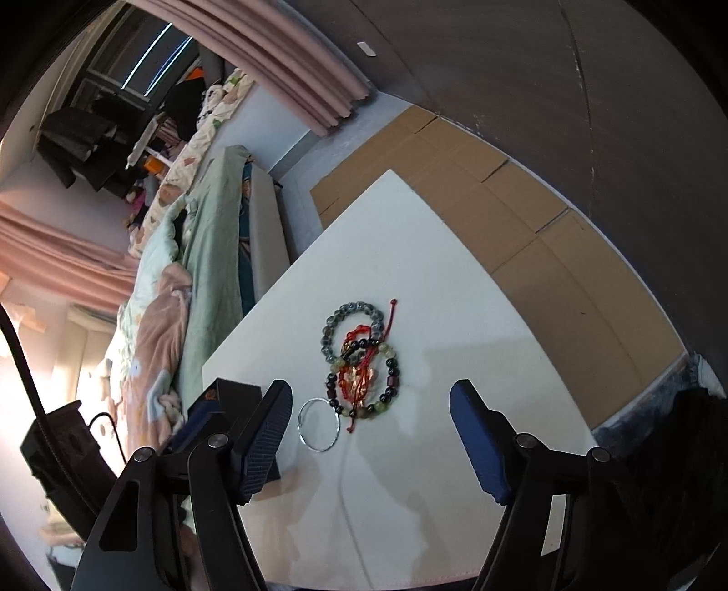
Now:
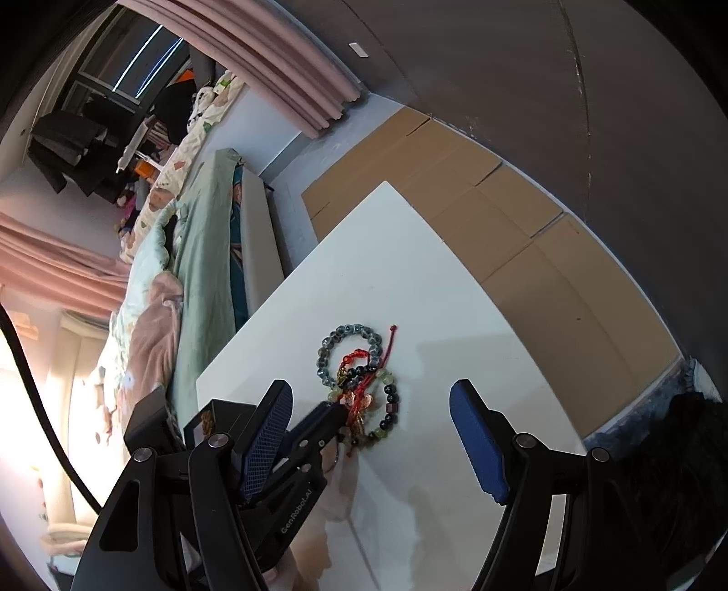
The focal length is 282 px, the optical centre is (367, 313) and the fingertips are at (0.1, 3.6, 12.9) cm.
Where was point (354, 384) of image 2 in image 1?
[356, 359]
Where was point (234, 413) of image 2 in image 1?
[238, 392]
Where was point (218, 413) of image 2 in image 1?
[222, 392]
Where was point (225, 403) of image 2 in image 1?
[229, 382]
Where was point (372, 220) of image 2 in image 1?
[377, 204]
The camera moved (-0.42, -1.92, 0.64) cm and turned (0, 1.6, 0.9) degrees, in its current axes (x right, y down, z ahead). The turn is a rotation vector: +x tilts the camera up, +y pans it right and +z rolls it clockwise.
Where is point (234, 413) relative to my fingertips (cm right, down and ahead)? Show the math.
Same point in image 1: (238, 392)
Lens distortion: too large to triangulate
Depth ≈ 26.7 cm
Right of the camera ≈ -14.5 cm
Down from the camera ≈ 10.9 cm
Offset = (right, down, depth) − fingertips = (-14.5, 10.9, 26.7) − (0.1, 3.6, 12.9) = (-14.6, 7.3, 13.8) cm
Between the fingers? no
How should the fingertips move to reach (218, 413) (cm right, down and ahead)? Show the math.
Same point in image 1: (222, 392)
Lens distortion: too large to triangulate
Depth ≈ 24.9 cm
Right of the camera ≈ -15.5 cm
Down from the camera ≈ 10.4 cm
Offset = (right, down, depth) − fingertips = (-15.5, 10.4, 24.9) − (0.1, 3.6, 12.9) = (-15.6, 6.8, 12.0) cm
Between the fingers? no
